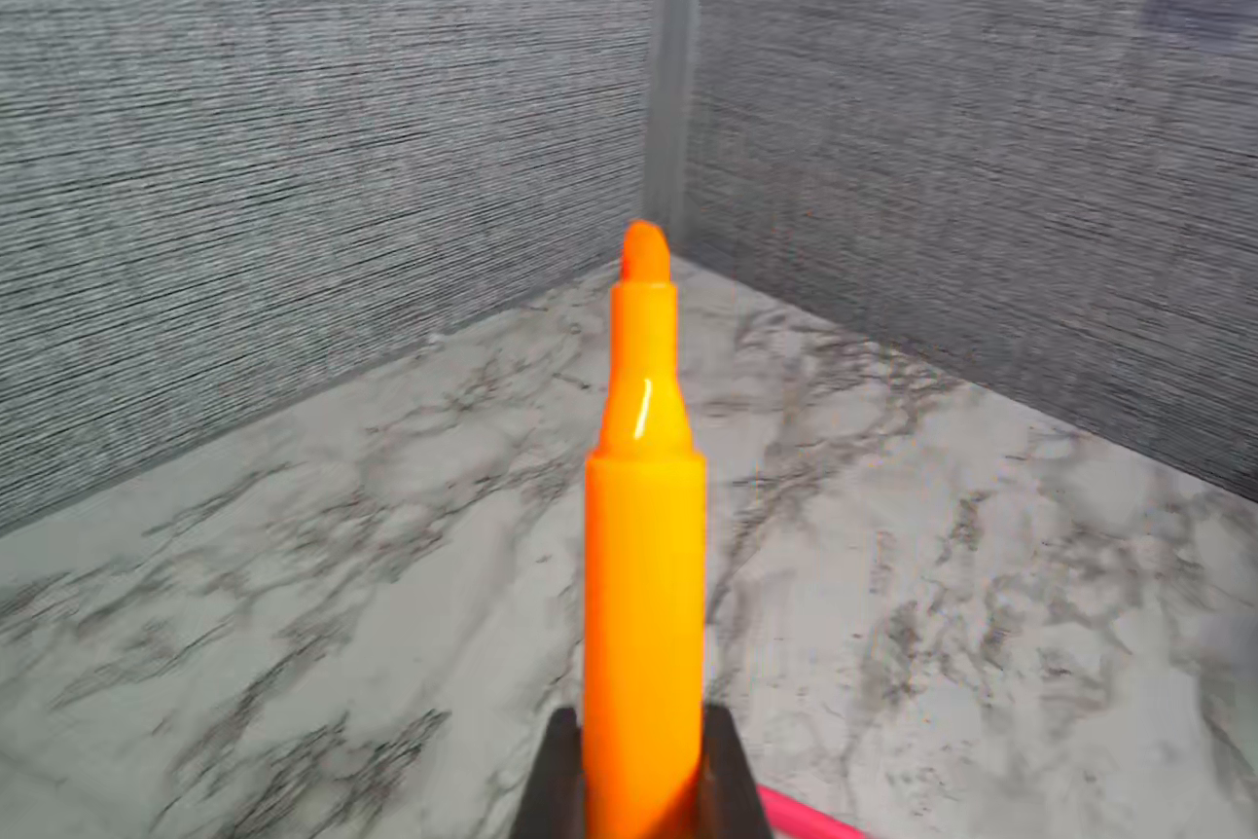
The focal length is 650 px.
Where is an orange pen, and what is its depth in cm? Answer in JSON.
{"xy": [643, 563], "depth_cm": 7.6}
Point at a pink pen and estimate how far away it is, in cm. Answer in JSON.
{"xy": [793, 818], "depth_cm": 32.5}
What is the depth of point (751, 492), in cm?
51.9
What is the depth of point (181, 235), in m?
0.511
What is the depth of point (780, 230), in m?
0.826
